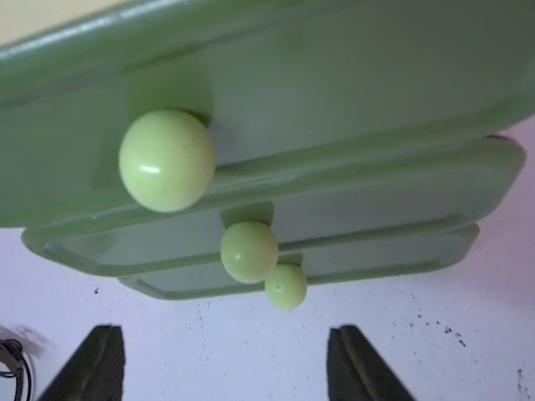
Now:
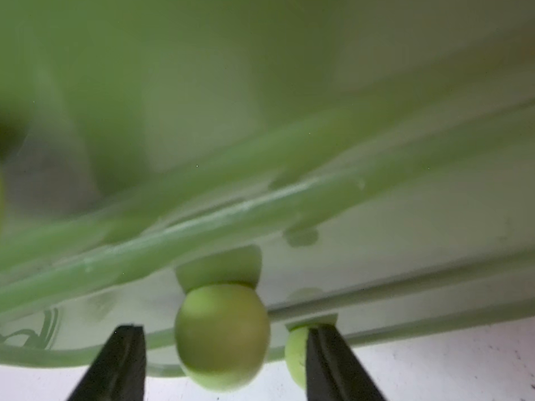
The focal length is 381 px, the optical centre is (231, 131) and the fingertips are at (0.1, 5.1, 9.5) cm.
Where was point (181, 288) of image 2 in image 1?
[222, 222]
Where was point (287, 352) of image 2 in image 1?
[267, 286]
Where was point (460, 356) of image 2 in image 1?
[377, 296]
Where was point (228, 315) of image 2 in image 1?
[256, 249]
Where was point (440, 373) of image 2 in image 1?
[362, 306]
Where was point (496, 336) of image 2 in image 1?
[401, 284]
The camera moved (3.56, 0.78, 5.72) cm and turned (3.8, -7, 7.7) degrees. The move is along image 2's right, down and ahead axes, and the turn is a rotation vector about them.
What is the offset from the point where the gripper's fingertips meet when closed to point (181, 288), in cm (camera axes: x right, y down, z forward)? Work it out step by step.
Match in image 1: (222, 222)
Lens distortion: small
Corrected for the turn = (222, 222) rotated by (-3.8, 7, -7.7) degrees = (283, 247)
Parallax in x = 283 - 181 = 102 px
Pixels from centre = 283 - 231 = 52 px
Depth = (focal length × move right - pixels from centre × move ahead) / parallax = (381 × 3.56 - 52 × 5.72) / 102 = (1356.36 - 297.44) / 102 = 1058.92 / 102 = 10.4 cm
Right of the camera ≈ -1.4 cm
Down from the camera ≈ 4.0 cm
Offset = (right, down, depth) - fingertips = (-1.4, 4.0, 10.4) - (0.1, 5.1, 9.5) = (-1.5, -1.1, 0.9) cm
Would the fingertips close on that exact spot? maybe
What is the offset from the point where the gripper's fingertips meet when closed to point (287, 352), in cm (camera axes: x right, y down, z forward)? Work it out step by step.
Match in image 1: (267, 286)
Lens distortion: small
Corrected for the turn = (267, 286) rotated by (-3.8, 7, -7.7) degrees = (340, 310)
Parallax in x = 340 - 287 = 53 px
Pixels from centre = 340 - 231 = 109 px
Depth = (focal length × move right - pixels from centre × move ahead) / parallax = (381 × 3.56 - 109 × 5.72) / 53 = (1356.36 - 623.48) / 53 = 732.88 / 53 = 13.8 cm
Right of the camera ≈ 2.0 cm
Down from the camera ≈ 7.5 cm
Offset = (right, down, depth) - fingertips = (2.0, 7.5, 13.8) - (0.1, 5.1, 9.5) = (1.9, 2.4, 4.3) cm
Would the fingertips close on that exact spot? no
